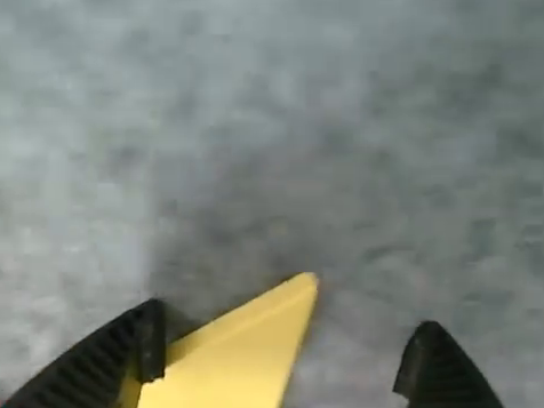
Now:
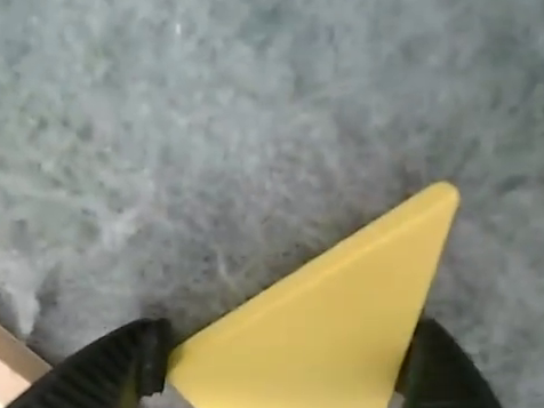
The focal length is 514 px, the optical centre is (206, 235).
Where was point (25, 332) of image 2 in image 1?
out of view
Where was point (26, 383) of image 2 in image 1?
out of view
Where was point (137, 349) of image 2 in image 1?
on the gripper
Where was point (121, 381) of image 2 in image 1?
on the gripper
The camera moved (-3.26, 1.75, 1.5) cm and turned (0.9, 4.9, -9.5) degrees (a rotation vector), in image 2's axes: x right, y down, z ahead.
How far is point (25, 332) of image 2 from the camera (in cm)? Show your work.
Match in image 1: out of view, so can't triangulate
Estimated depth ≈ 12.3 cm
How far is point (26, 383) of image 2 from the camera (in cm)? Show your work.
Match in image 1: out of view, so can't triangulate
Estimated depth ≈ 11.7 cm
